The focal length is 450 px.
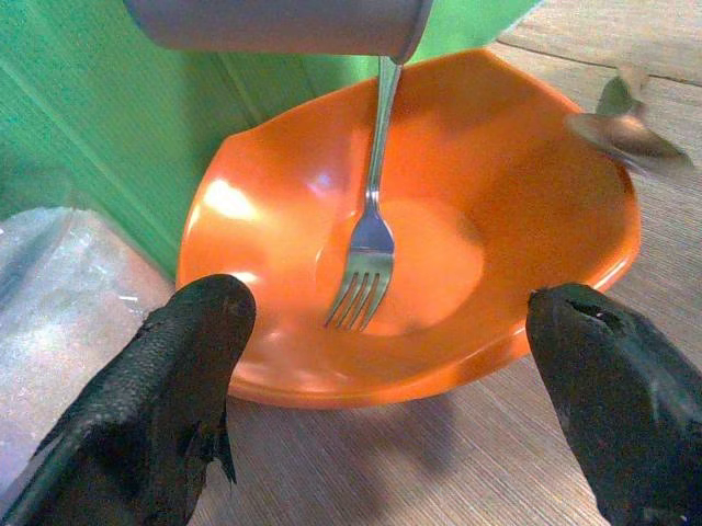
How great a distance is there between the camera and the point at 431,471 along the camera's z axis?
17.6 centimetres

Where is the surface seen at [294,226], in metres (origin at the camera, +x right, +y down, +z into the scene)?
(-0.034, -0.020, 0.255)

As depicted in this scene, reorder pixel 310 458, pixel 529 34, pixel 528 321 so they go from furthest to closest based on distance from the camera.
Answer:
1. pixel 529 34
2. pixel 310 458
3. pixel 528 321

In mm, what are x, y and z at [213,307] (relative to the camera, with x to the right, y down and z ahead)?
(-27, 9, 84)

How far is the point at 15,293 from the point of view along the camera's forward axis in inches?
5.99

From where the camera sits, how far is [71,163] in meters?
0.223

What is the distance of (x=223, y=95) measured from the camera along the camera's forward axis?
252 mm

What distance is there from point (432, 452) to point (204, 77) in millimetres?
218

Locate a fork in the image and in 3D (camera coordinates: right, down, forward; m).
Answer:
[369, 236], at (0.008, -0.014, 0.241)

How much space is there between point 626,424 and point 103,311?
0.180 metres

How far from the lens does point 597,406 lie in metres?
0.073

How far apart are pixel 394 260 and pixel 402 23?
12.3cm

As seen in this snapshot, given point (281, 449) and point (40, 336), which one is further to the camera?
point (281, 449)

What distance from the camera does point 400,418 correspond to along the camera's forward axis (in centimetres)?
19.2

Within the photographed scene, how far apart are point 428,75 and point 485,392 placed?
0.165 metres

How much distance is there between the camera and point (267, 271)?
0.773ft

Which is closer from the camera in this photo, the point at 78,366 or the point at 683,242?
the point at 78,366

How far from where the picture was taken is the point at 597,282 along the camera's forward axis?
0.429 feet
